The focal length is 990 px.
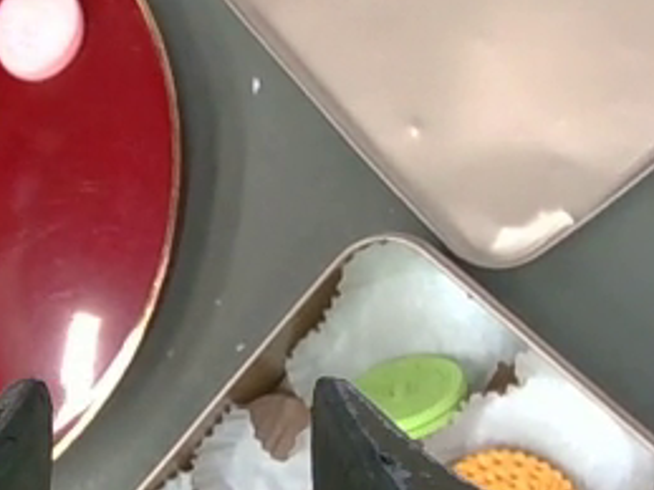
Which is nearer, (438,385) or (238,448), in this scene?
(438,385)

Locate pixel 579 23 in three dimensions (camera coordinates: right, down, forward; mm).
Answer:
(91, -80, 375)

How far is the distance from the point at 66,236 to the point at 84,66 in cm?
7.4

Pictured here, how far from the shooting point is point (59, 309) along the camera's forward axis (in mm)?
411

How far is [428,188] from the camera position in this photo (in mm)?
381

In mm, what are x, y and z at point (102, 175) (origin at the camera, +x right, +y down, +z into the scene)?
(-96, -30, 414)

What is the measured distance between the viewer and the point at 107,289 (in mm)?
406

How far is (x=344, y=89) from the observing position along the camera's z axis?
0.40 meters

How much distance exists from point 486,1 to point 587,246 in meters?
0.10

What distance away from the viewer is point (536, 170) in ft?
1.22

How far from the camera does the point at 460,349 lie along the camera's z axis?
34.8cm

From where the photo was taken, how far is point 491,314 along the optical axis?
1.109 feet

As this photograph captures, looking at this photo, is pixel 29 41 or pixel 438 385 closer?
pixel 438 385

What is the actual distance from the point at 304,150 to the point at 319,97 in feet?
0.07

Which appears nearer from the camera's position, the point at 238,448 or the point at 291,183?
the point at 238,448

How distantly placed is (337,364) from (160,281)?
0.253 feet

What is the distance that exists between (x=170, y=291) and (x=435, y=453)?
5.06 inches

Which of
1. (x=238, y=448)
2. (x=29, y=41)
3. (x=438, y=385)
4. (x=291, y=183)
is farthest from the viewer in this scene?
(x=29, y=41)

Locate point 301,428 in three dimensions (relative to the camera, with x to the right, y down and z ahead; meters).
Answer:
(-0.010, 0.067, 0.363)

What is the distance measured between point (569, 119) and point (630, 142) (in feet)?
0.07

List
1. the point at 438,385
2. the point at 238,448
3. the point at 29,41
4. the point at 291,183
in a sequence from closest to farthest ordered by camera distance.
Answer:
the point at 438,385 < the point at 238,448 < the point at 291,183 < the point at 29,41

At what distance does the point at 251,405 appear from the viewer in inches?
14.37

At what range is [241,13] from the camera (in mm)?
410
